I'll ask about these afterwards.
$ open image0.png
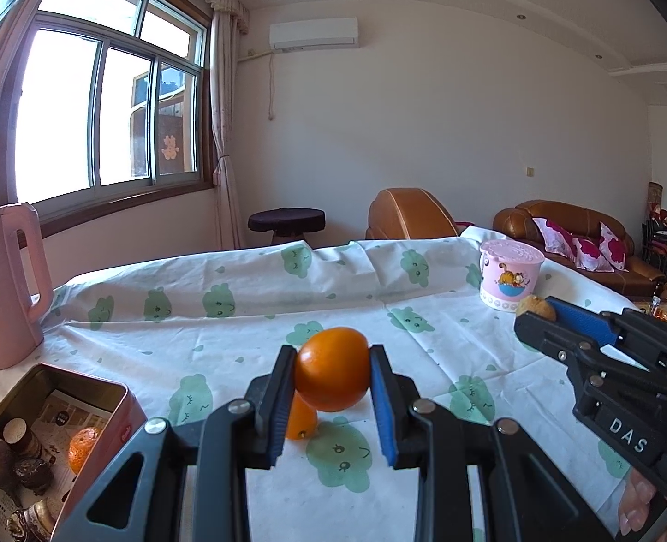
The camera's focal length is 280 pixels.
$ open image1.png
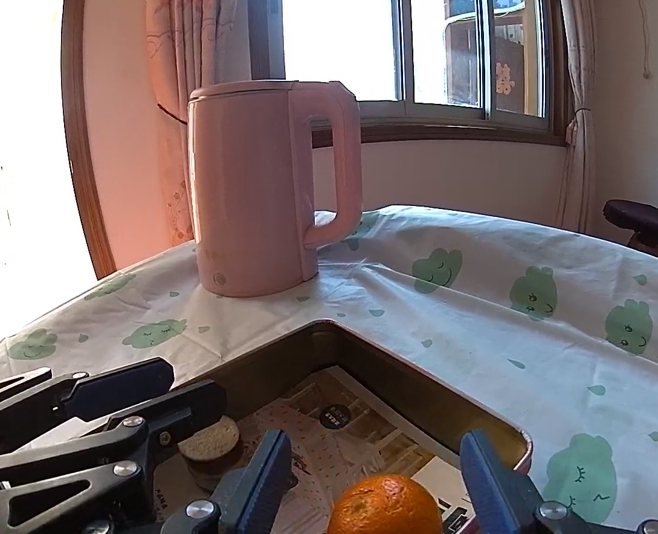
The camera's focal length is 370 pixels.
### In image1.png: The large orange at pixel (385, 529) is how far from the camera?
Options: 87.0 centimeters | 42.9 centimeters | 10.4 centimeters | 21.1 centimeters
10.4 centimeters

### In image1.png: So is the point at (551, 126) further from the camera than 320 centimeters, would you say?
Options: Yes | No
No

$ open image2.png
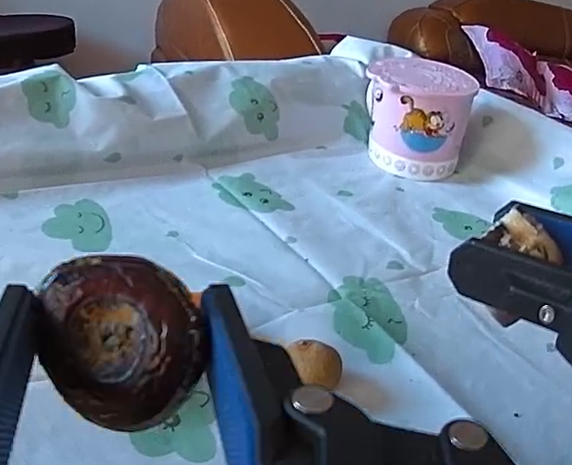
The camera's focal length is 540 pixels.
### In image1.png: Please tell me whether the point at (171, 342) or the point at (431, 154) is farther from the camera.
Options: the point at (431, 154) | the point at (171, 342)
the point at (431, 154)

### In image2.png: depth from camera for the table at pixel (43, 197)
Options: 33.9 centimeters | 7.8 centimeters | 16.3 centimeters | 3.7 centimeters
33.9 centimeters

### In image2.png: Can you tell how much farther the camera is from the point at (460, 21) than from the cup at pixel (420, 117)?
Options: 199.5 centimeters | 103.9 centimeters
199.5 centimeters

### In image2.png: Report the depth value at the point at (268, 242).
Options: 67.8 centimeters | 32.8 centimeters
32.8 centimeters

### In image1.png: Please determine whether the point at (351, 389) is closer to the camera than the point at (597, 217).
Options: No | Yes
Yes

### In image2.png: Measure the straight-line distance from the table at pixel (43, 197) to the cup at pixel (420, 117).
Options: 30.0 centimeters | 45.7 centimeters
30.0 centimeters

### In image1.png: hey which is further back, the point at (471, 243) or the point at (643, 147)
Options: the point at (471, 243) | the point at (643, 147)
the point at (643, 147)

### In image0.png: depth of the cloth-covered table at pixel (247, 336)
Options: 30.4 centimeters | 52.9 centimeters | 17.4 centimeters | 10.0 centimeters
30.4 centimeters

